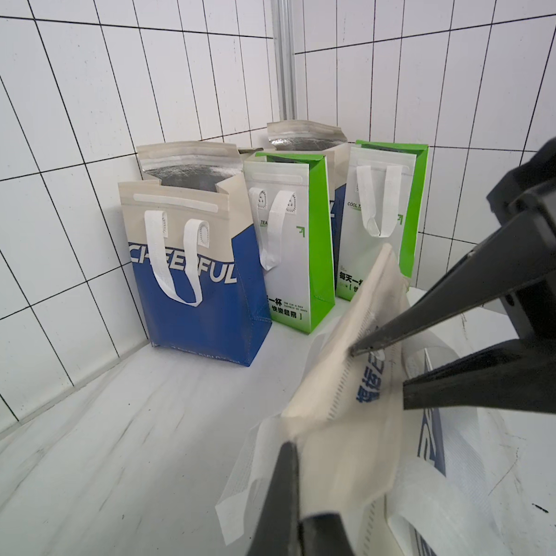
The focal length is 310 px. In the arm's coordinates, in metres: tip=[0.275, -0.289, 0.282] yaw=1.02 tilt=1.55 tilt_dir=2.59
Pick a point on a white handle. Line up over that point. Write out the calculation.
White handle: pixel (154, 217)
Spot straight below the gripper: below the picture
Gap right in the picture ≈ -0.190 m
Gap up in the picture ≈ 0.361 m
Picture right, in the arm's axes = (cos(yaw), sin(yaw)) = (cos(1.02), sin(1.02)) = (0.523, 0.852)
Picture up, in the arm's axes = (-sin(yaw), cos(yaw)) = (-0.852, 0.523)
Move = gap right · picture right + gap up · picture up = -0.190 · (0.523, 0.852) + 0.361 · (-0.852, 0.523) = (-0.407, 0.027) m
New position = tip + move = (0.275, -0.289) + (-0.407, 0.027) = (-0.132, -0.262) m
Length of the move = √((-0.407)² + 0.027²) = 0.408 m
Lined up before the move (within 0.02 m)? 0.408 ≥ 0.02, so no
